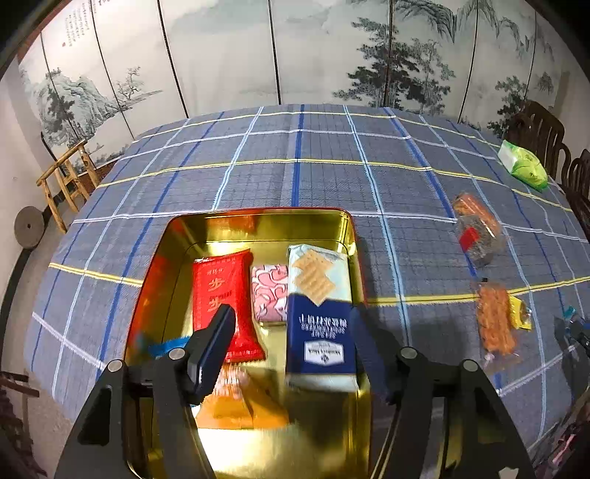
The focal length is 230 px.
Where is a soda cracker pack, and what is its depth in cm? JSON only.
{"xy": [319, 310], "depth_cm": 16.6}
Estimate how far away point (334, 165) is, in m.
0.315
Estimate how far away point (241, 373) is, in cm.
13.2
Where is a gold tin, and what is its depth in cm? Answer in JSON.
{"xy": [266, 221], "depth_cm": 21.1}
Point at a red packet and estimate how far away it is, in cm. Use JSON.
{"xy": [221, 295], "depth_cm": 19.0}
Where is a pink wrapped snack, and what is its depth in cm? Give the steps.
Position in the image: (269, 293)
Opposite edges: (269, 264), (270, 322)
Apparent size = sqrt((270 - 269)^2 + (322 - 264)^2) = 58 px
Actual size ≈ 4.9 cm
Distance = focal length * actual size / apparent size = 230 * 4.9 / 58 = 19.4 cm
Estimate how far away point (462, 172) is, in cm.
30.6
